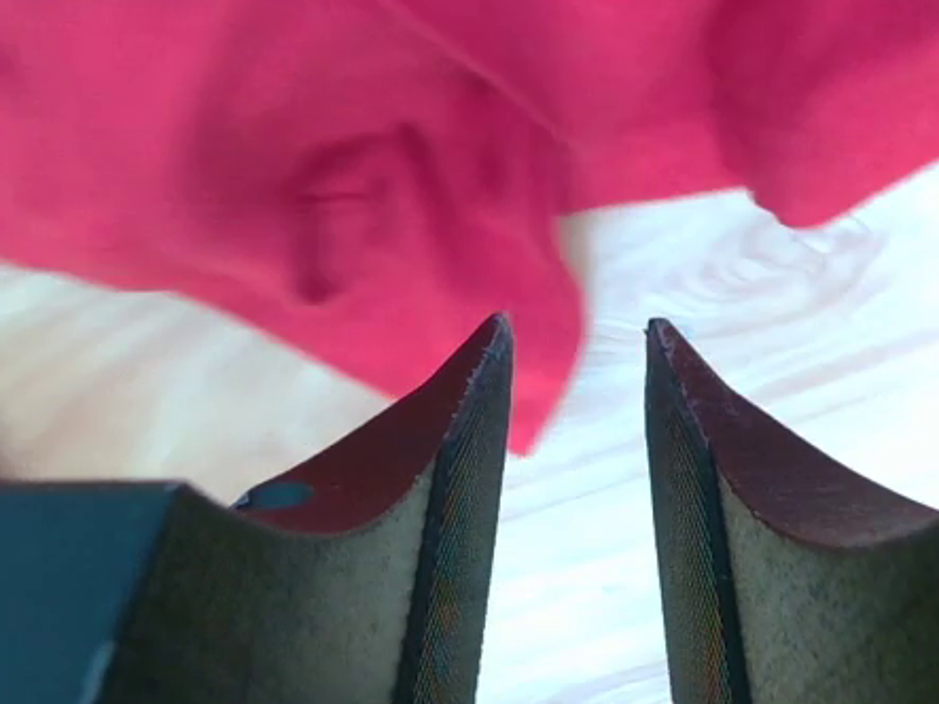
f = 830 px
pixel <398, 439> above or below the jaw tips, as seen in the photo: Below.
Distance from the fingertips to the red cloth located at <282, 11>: 7.6 cm.
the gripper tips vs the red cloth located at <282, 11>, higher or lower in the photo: Lower.
